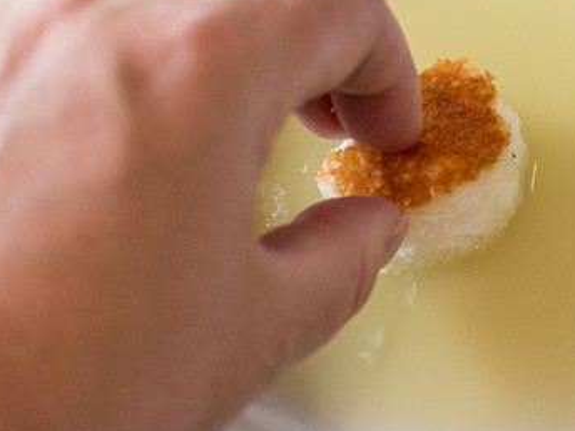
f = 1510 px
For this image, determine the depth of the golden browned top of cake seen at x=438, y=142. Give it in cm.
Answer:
approximately 31.1cm
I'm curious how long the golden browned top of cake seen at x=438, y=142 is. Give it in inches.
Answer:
approximately 1.5in
